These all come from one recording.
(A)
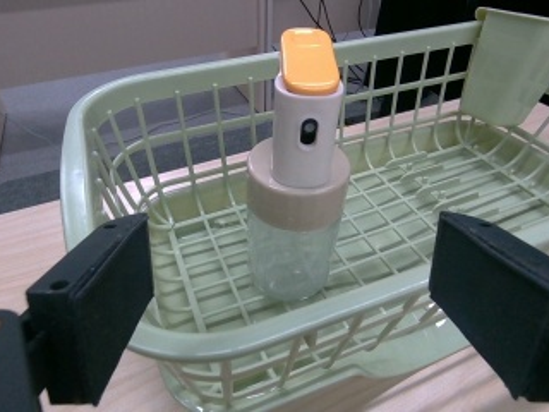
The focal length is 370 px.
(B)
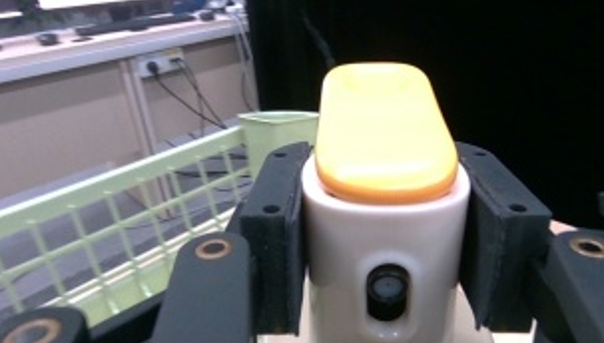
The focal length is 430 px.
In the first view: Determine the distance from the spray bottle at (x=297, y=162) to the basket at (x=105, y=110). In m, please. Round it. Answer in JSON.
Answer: {"answer_m": 0.15}
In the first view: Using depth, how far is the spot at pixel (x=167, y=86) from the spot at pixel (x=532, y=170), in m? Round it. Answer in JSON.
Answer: {"answer_m": 0.36}
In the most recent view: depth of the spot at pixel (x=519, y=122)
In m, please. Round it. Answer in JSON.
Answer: {"answer_m": 1.11}
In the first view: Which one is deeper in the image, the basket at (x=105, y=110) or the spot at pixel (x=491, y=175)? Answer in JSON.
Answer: {"answer": "spot at pixel (x=491, y=175)"}
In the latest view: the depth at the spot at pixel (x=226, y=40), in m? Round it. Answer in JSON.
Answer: {"answer_m": 1.84}
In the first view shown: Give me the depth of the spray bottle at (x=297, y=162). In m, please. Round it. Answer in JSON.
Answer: {"answer_m": 0.19}
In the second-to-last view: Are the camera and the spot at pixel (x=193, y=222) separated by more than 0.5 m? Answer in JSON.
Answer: {"answer": false}
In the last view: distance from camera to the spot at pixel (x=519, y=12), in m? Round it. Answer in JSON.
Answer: {"answer_m": 1.00}
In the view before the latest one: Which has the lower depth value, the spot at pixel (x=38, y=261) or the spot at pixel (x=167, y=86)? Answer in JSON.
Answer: {"answer": "spot at pixel (x=167, y=86)"}
